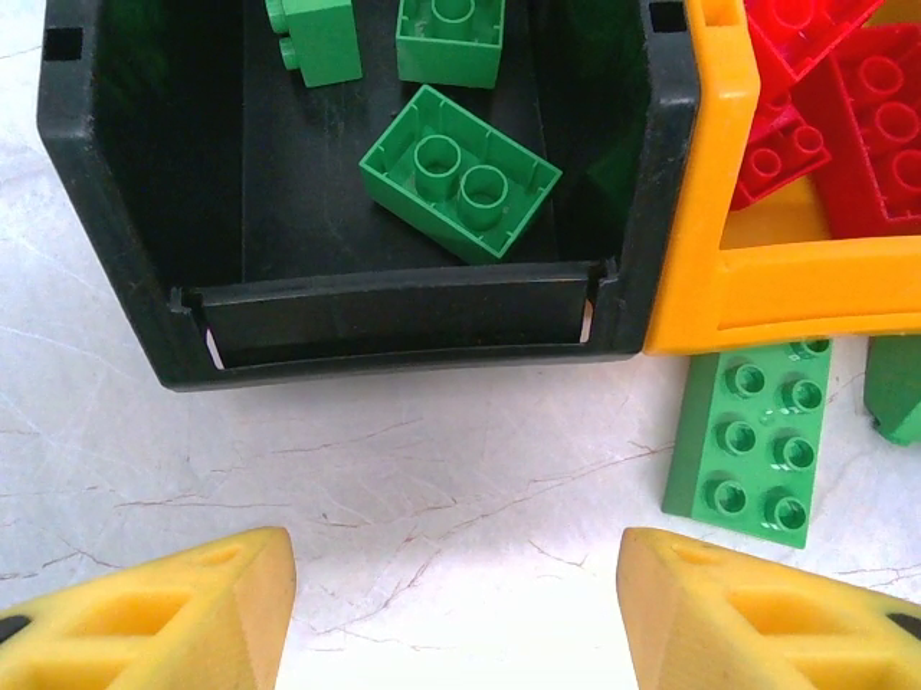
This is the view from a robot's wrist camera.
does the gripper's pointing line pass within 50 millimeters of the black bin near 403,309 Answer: Yes.
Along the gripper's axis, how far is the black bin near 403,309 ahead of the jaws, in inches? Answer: 2.2 inches.
